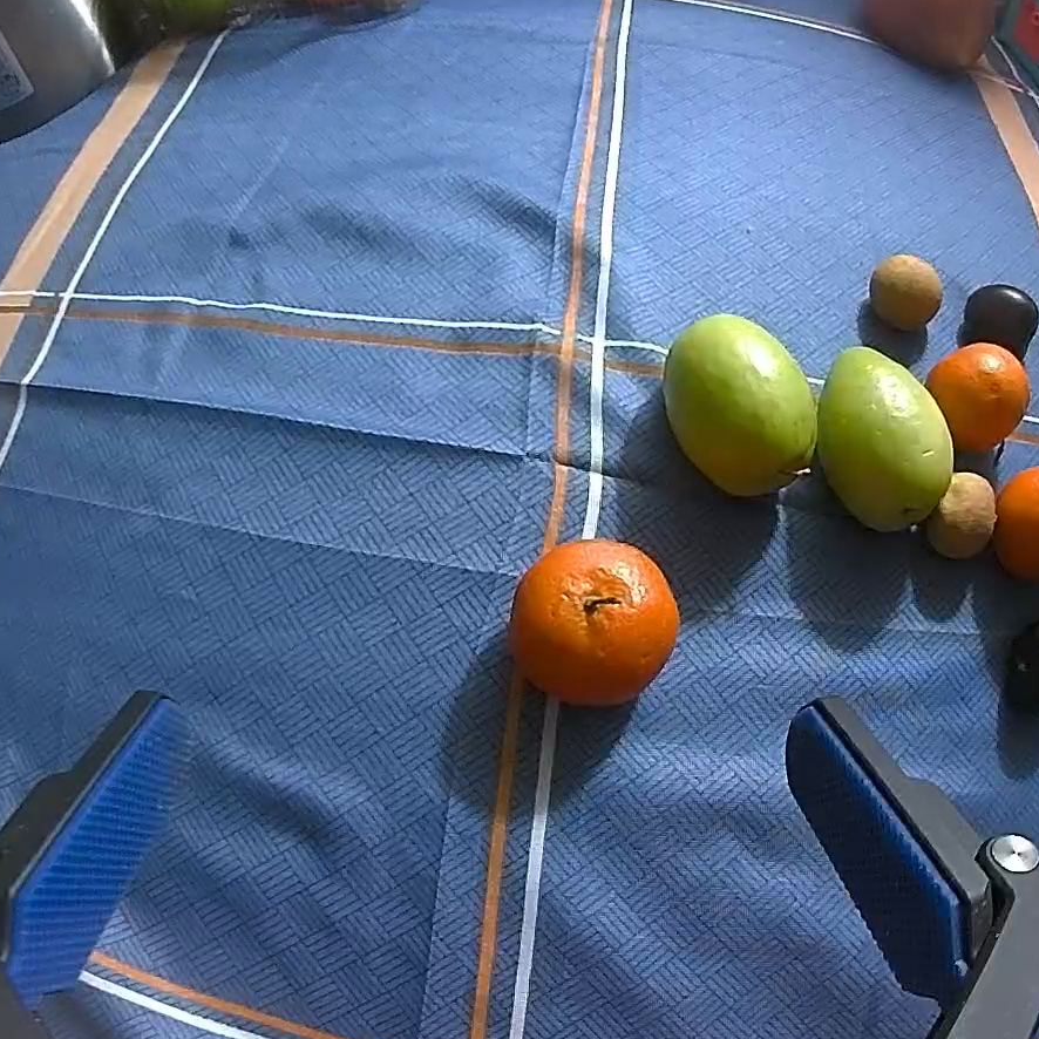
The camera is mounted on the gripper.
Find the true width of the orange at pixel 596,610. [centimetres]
approx. 3.9 centimetres
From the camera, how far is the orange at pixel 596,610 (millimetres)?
approx. 154 millimetres
